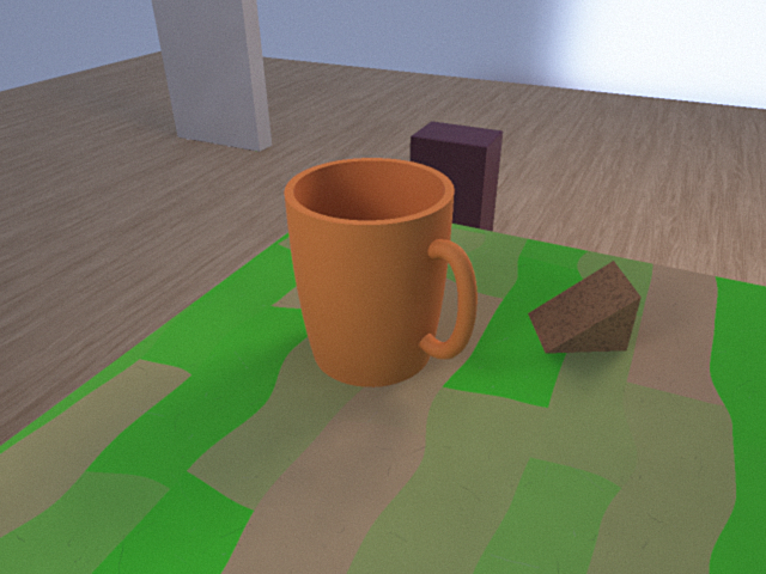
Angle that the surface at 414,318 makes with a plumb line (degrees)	5
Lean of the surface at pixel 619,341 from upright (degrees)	0
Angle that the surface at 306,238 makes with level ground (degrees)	89
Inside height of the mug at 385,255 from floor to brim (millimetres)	106
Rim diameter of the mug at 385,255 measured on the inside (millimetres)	82
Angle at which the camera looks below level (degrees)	32
